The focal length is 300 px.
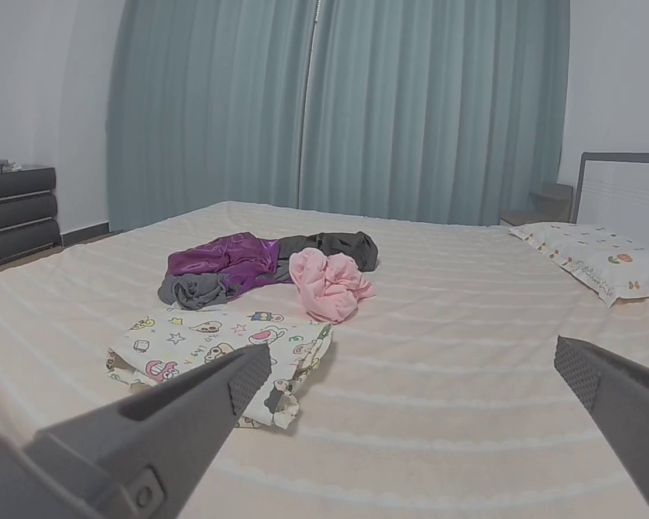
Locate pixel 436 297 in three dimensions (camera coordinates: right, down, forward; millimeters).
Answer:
(260, 96, 692)

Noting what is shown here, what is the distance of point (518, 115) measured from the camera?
1.427 metres

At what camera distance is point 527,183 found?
1576 millimetres

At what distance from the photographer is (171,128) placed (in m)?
1.982

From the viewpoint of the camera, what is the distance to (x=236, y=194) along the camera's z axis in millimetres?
1974

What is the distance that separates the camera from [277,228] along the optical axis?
1260 mm

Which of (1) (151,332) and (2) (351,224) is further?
(2) (351,224)

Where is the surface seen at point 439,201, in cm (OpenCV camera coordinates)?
(68.5, -33.8, 169.6)

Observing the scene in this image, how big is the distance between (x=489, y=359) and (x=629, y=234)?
39.66 inches

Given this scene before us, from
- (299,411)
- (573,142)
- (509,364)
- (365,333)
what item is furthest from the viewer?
(573,142)

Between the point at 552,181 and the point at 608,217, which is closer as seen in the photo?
the point at 608,217

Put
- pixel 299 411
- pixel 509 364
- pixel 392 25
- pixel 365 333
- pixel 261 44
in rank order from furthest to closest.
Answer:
pixel 261 44 → pixel 392 25 → pixel 365 333 → pixel 509 364 → pixel 299 411

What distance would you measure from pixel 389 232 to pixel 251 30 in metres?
1.576

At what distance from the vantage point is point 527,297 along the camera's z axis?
2.157 feet

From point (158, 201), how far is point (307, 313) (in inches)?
80.25

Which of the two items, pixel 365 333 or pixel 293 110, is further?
pixel 293 110

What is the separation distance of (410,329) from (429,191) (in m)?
1.326

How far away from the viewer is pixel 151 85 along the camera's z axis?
1.924m

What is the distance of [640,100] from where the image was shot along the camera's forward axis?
26.92 inches

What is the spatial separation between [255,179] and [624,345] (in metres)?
1.934

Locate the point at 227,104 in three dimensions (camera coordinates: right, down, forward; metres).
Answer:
(-0.676, -0.959, 1.818)

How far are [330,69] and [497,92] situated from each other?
1034mm

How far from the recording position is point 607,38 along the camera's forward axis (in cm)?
80.1
